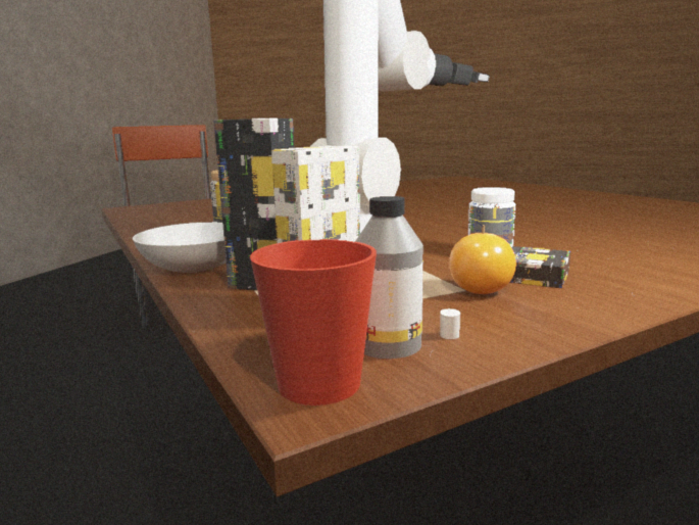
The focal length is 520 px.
- Tell me how far into the scene the bottle at (393, 281) sits, measured from the camera.
A. 756 millimetres
B. 241 millimetres
C. 427 millimetres
D. 1338 millimetres
- C. 427 millimetres
- Is it the cap at (449, 324) or the box at (541, 267) that's farther from the camera?
A. the cap
B. the box
- B. the box
- The bowl at (187, 253) — depth?
A. 672 millimetres
B. 2656 millimetres
C. 1335 millimetres
D. 338 millimetres
- A. 672 millimetres
- From where this photo was taken, how far away is point (645, 393)?
A. 2713 millimetres
B. 1620 millimetres
- B. 1620 millimetres
- If I drew a straight line from point (431, 79) to the box at (541, 267), how long would it be?
A. 4220 millimetres
B. 2047 millimetres
C. 993 millimetres
D. 482 millimetres
- D. 482 millimetres
- Give the depth of point (431, 79) relative to the camera.
A. 1839 millimetres
B. 489 millimetres
C. 3565 millimetres
D. 948 millimetres
- D. 948 millimetres
